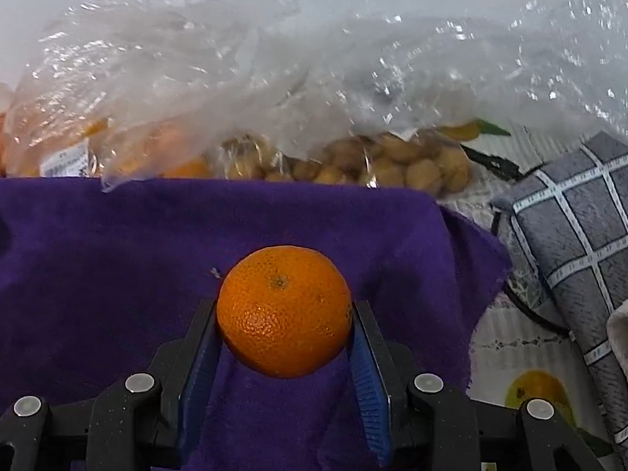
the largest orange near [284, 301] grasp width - 3.7 cm
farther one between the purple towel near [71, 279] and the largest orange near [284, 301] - the purple towel
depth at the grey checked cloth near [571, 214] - 15.6 cm
